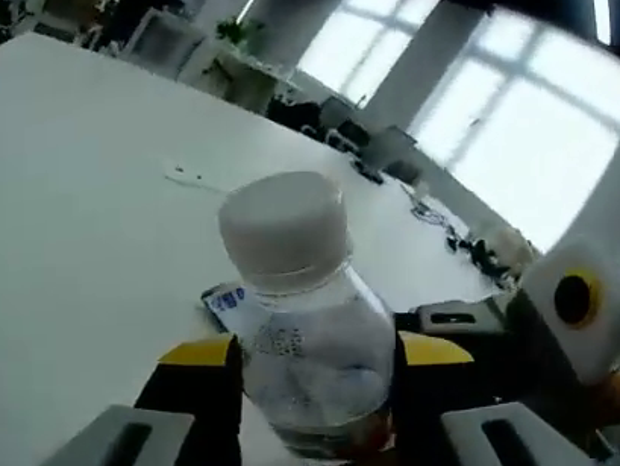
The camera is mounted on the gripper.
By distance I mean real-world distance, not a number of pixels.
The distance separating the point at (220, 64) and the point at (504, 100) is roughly 4.21 m.
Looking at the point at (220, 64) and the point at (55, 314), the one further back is the point at (220, 64).
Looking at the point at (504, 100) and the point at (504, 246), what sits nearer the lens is the point at (504, 246).
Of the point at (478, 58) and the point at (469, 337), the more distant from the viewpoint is the point at (478, 58).
